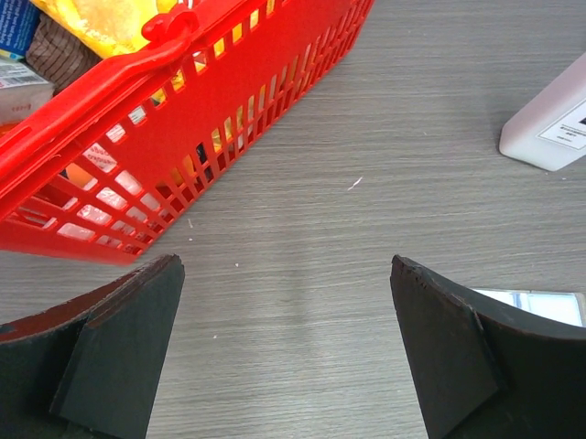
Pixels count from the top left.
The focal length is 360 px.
<question>Estimate the distance between the camera and point (197,353). Answer in cm. Just the number.</question>
<answer>33.9</answer>
<question>Determine whether point (472,22) is positioned at a distance of less than 21 centimeters from the camera. Reply YES or NO.</question>
<answer>NO.</answer>
<question>How far is point (408,257) from me, looking through this camera (cm)? Just the number.</question>
<answer>38.3</answer>
<question>Which is farther away in this picture, point (426,165) or point (103,133)?</question>
<answer>point (426,165)</answer>
<question>How far away does point (399,278) sit from the point where this was shot (cm)? Just the number.</question>
<answer>14.0</answer>
<question>Give the 3D distance separating point (472,22) and point (197,353). Answer in cm. Just the number.</question>
<answer>55.2</answer>
<question>How far from the camera would you say point (269,342) is (cm)? Just the number.</question>
<answer>34.7</answer>
